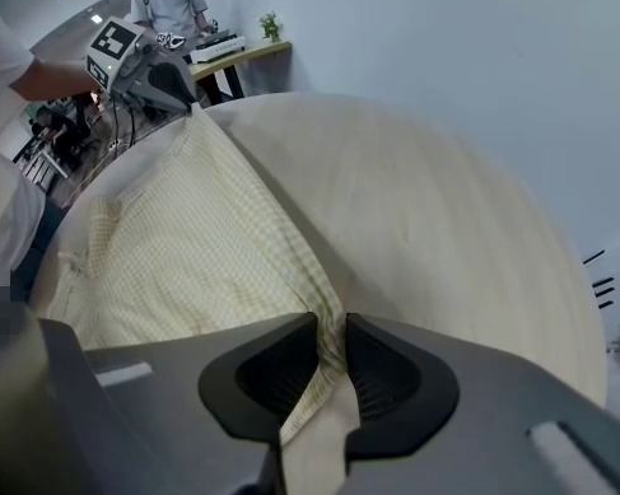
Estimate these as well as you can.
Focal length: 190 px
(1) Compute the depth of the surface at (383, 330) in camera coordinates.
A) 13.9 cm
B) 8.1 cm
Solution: B
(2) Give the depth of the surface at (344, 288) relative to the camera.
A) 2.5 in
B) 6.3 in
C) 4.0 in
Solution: B
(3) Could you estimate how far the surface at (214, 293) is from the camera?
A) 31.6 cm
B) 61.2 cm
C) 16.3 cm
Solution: C
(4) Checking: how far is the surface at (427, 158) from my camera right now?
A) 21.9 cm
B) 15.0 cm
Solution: A
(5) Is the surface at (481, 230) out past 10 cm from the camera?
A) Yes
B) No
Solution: A
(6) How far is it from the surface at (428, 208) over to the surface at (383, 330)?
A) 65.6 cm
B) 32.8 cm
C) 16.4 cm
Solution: C
